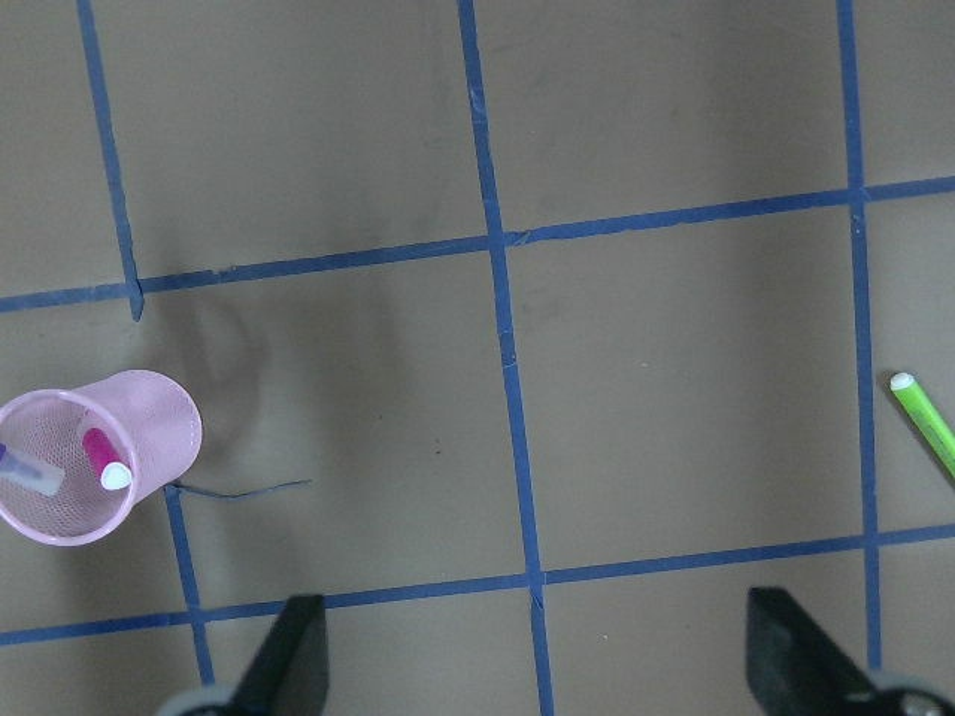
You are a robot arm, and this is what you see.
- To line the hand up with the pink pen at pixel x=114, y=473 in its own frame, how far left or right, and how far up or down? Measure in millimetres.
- Left: 206 mm, down: 26 mm
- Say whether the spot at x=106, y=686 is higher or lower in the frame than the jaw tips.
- Lower
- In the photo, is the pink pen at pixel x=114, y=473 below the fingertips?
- No
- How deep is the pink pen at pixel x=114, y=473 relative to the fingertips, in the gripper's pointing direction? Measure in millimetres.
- 204 mm
